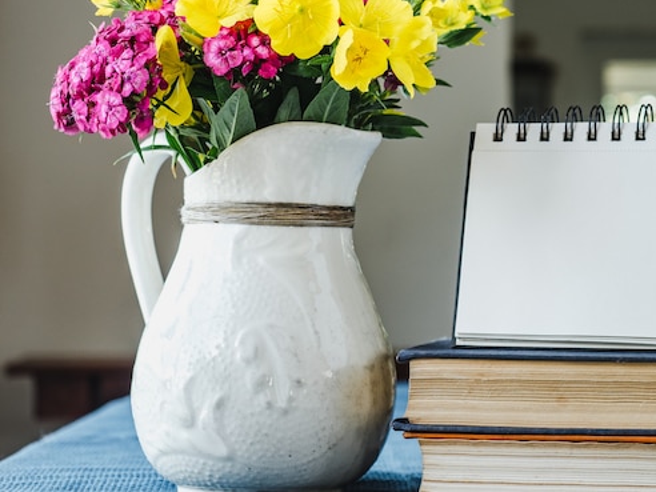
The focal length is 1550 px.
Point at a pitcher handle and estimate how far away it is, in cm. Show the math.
Pixel: (142, 224)
Edges: (142, 144), (146, 322)
Size in the image = √((146 - 142)² + (322 - 144)²) = 178 px
Physical size ≈ 11.4 cm
Depth = focal length × physical size / size in the image = 1550 × 11.4 / 178 = 99.3 cm
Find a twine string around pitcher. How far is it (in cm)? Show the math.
Pixel: (270, 214)
Edges: (180, 212), (354, 216)
Size in the image = √((354 - 180)² + (216 - 212)²) = 174 px
Physical size ≈ 10.3 cm
Depth = focal length × physical size / size in the image = 1550 × 10.3 / 174 = 91.8 cm
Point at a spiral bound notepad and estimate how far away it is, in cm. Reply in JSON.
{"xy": [623, 234], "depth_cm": 89.8}
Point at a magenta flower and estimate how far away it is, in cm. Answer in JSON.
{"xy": [112, 78], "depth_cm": 87.4}
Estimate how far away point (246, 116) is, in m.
0.901
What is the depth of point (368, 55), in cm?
87.8
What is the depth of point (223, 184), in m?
0.913
